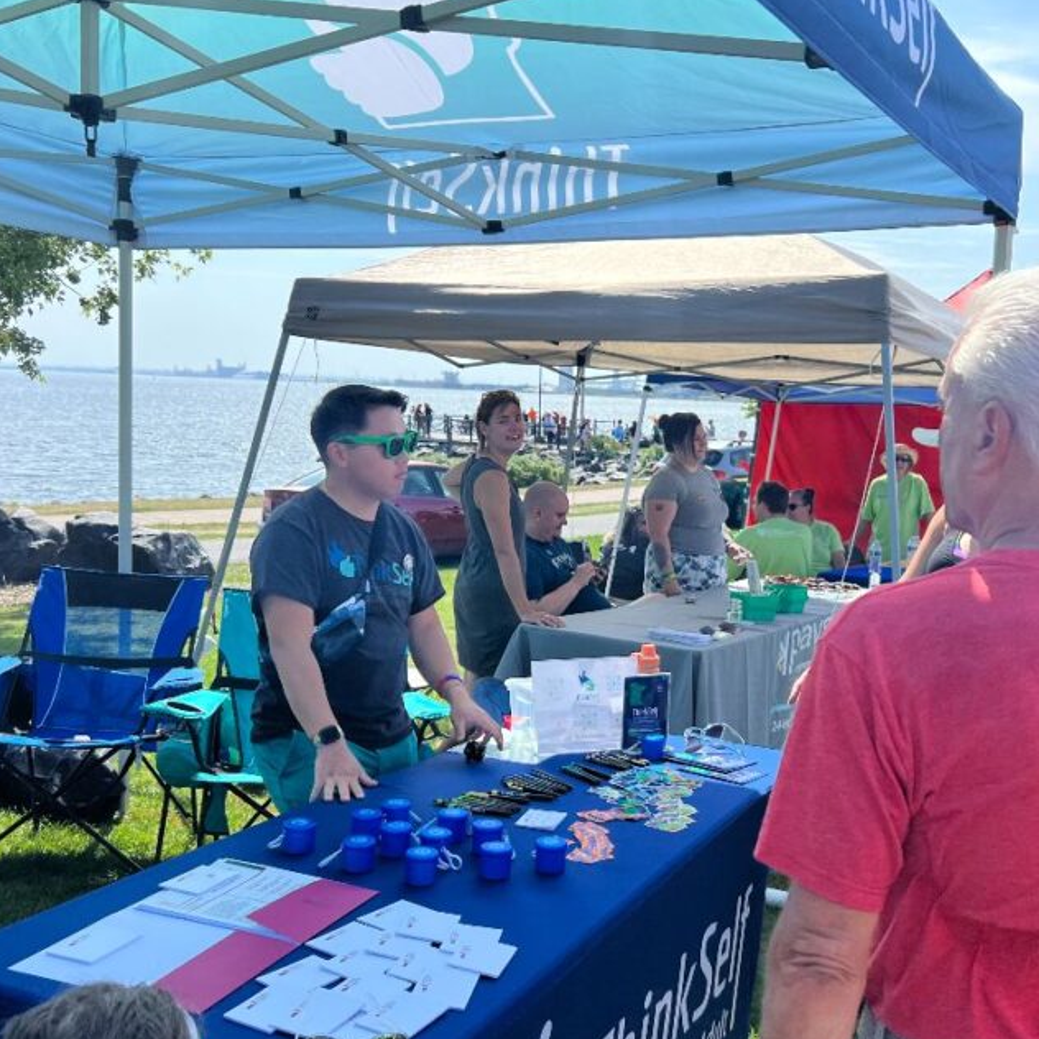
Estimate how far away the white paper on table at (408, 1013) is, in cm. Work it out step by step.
Endpoints: (377, 1034), (434, 995)
Actual span ~ 9.7 cm
Span in the image = sqrt((434 - 377)**2 + (1034 - 995)**2) = 69 px
Focal length ~ 1150 px
Depth = focal length * actual span / span in the image = 1150 * 9.7 / 69 = 161.7 cm
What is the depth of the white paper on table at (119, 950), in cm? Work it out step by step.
Endpoints: (11, 968), (227, 931)
Actual span ~ 33.6 cm
Span in the image = sqrt((227 - 11)**2 + (968 - 931)**2) = 219 px
Depth = focal length * actual span / span in the image = 1150 * 33.6 / 219 = 176.4 cm
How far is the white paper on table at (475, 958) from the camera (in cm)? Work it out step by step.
Endpoints: (442, 952), (516, 952)
Actual span ~ 11.4 cm
Span in the image = 516 - 442 = 74 px
Depth = focal length * actual span / span in the image = 1150 * 11.4 / 74 = 177.2 cm
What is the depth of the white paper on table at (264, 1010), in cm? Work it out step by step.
Endpoints: (225, 1017), (314, 990)
Actual span ~ 13.0 cm
Span in the image = sqrt((314 - 225)**2 + (1017 - 990)**2) = 93 px
Depth = focal length * actual span / span in the image = 1150 * 13.0 / 93 = 160.8 cm
